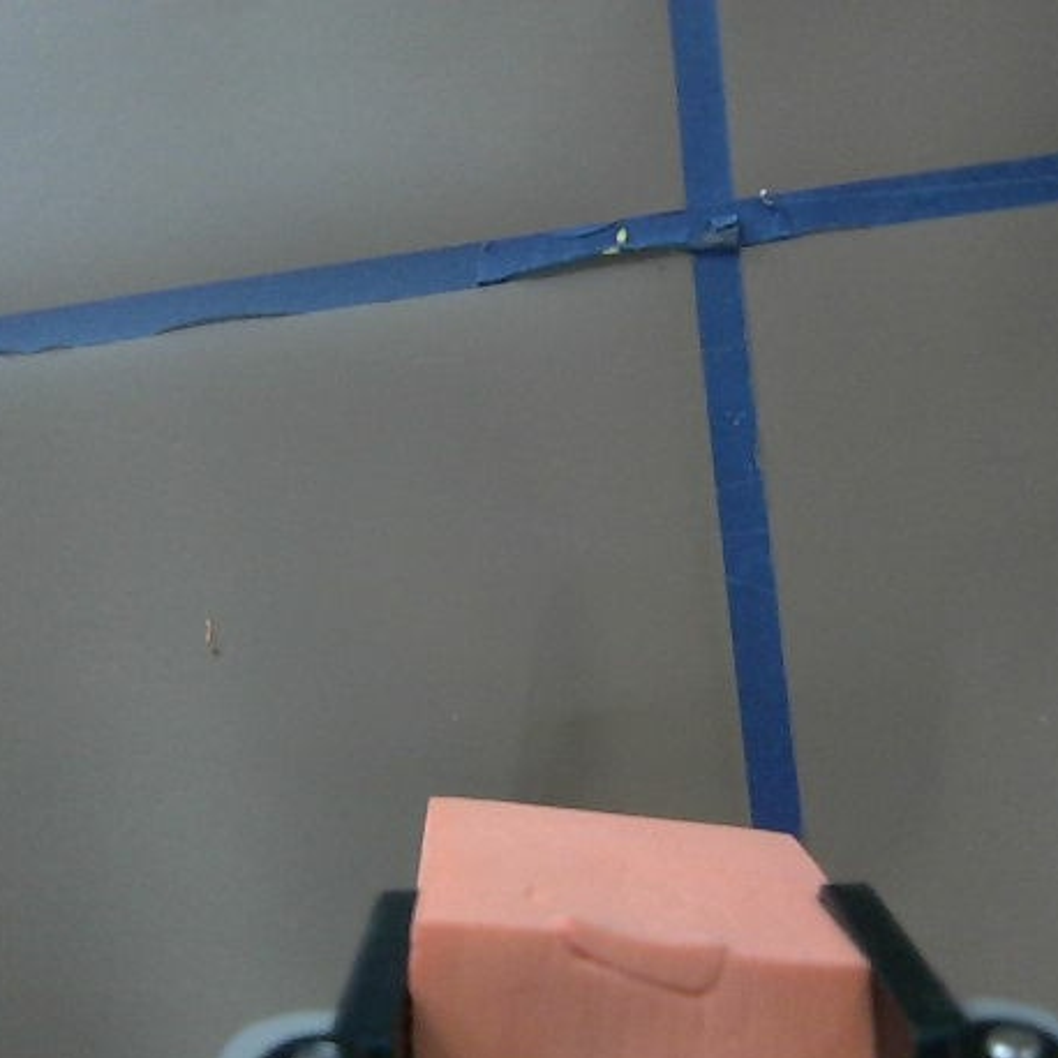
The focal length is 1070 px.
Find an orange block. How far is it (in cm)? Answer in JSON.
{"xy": [608, 959], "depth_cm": 12.8}
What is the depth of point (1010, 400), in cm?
21.2
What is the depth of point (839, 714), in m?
0.214
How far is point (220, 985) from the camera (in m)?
0.225
